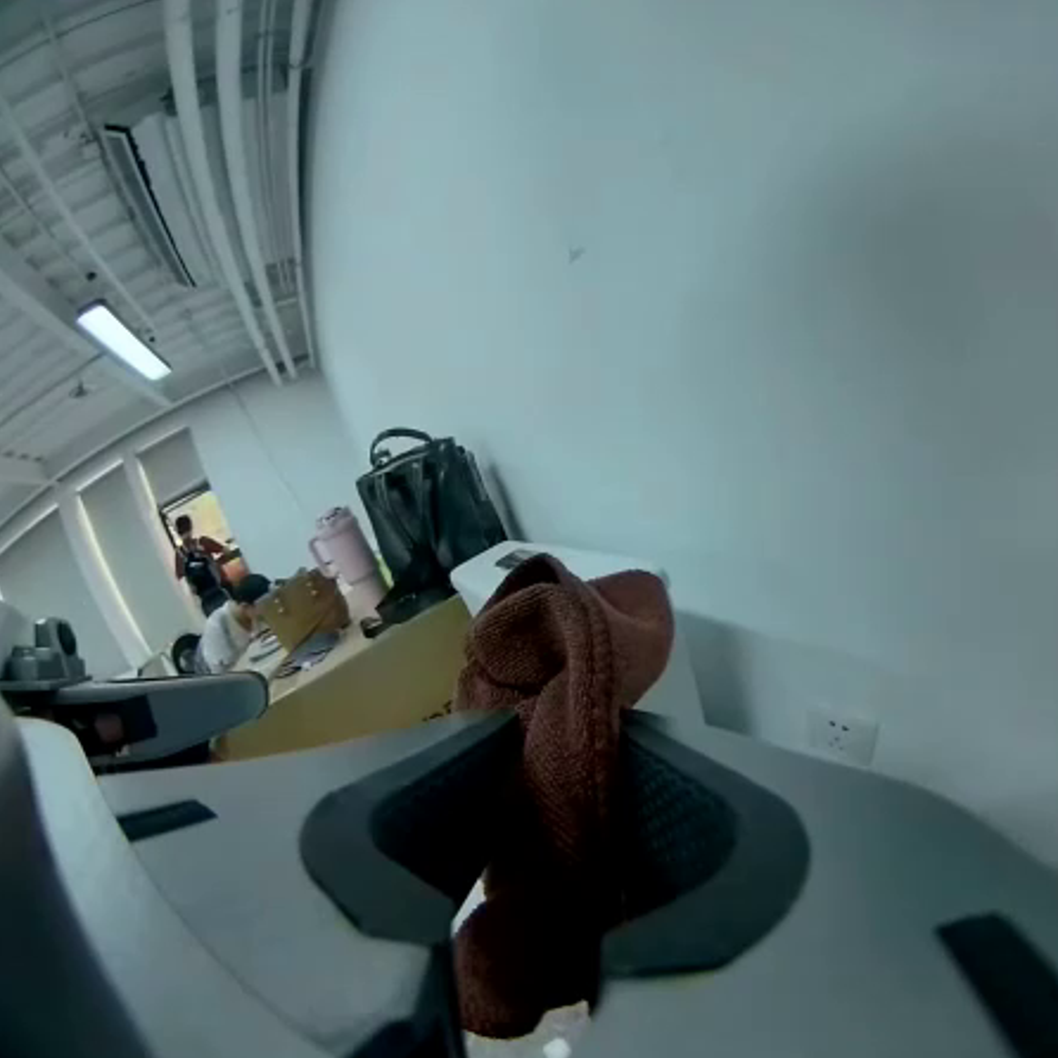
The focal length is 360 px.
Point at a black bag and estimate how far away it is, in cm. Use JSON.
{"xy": [428, 504], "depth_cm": 68.3}
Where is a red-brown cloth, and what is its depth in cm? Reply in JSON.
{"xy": [565, 653], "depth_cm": 10.2}
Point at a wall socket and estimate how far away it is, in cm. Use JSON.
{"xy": [850, 741], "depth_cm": 32.1}
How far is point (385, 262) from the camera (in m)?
0.778
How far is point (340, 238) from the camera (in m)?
1.017
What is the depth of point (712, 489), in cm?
35.9
